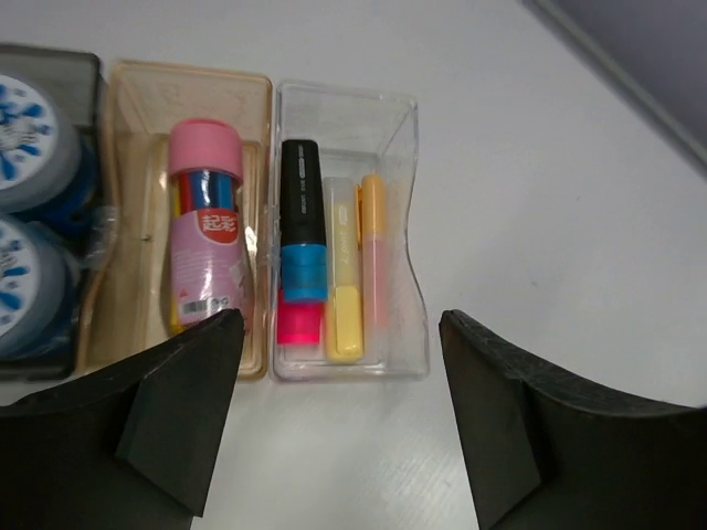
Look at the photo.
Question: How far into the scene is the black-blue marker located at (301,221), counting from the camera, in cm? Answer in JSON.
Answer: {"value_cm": 25.2}

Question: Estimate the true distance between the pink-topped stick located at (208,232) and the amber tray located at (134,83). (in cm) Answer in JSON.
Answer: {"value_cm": 8.8}

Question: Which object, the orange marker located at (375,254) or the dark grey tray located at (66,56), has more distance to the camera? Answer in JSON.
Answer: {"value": "orange marker"}

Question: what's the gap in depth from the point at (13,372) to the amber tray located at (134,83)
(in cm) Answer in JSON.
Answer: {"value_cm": 4.2}

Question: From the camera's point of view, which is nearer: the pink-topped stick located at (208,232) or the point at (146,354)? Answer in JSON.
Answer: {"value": "point at (146,354)"}

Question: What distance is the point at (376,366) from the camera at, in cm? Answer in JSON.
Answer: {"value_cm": 27.5}

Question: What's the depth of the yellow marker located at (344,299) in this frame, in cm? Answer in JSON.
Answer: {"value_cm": 25.9}

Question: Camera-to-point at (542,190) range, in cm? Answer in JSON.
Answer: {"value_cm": 33.3}

